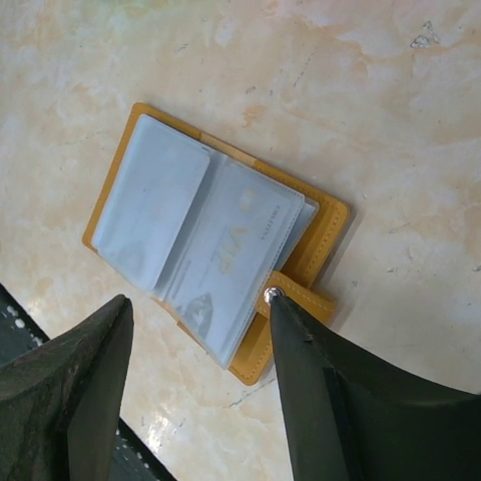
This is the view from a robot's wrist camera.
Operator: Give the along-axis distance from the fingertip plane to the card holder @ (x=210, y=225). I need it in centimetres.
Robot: 7.8 centimetres
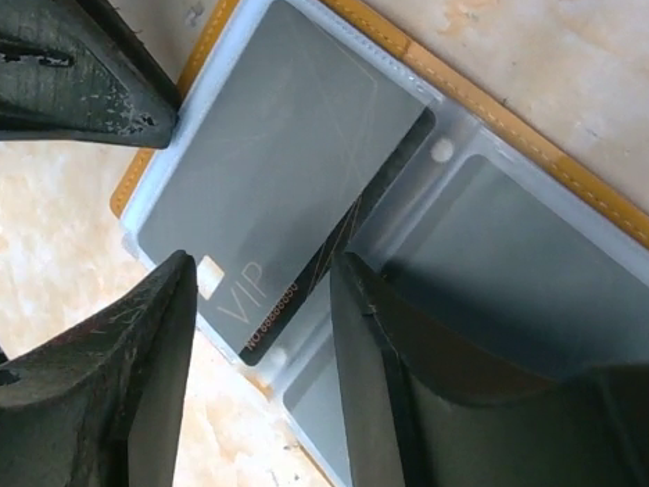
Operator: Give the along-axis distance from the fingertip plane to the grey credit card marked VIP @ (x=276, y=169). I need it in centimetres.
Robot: 2.6 centimetres
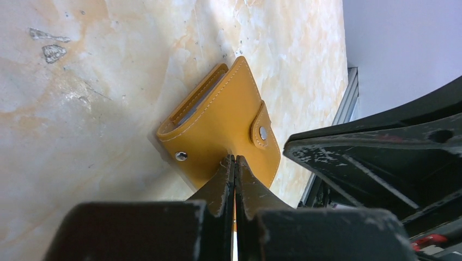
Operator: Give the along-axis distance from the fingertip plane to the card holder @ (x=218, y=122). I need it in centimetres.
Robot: 1.0 centimetres
